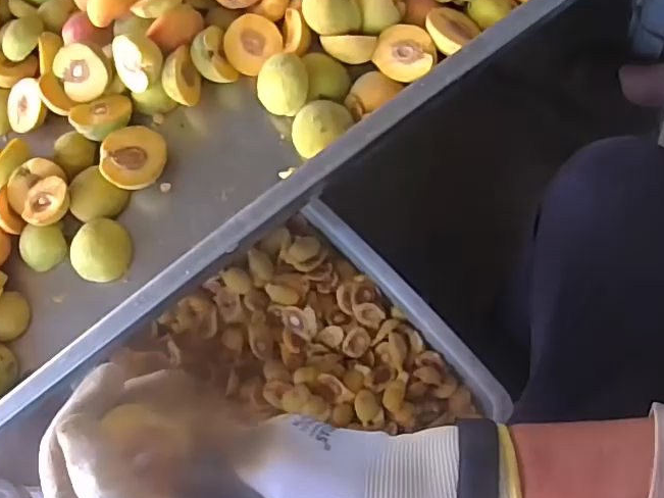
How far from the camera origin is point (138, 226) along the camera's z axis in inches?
23.82

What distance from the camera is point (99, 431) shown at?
0.880 ft

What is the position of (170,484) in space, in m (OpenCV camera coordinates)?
(-0.076, 0.115, 0.283)

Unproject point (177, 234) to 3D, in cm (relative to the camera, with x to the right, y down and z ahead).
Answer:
(-14.6, -1.5, 58.6)

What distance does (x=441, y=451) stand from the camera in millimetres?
301

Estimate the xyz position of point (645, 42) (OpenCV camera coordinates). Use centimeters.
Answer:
(54.0, -35.1, 92.1)

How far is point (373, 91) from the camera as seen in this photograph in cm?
56.8

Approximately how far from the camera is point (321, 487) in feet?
0.907

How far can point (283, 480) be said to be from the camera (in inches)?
11.06

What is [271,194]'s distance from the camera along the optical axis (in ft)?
1.679

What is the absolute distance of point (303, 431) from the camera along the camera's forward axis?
298 millimetres

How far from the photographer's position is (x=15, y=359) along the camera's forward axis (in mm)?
568
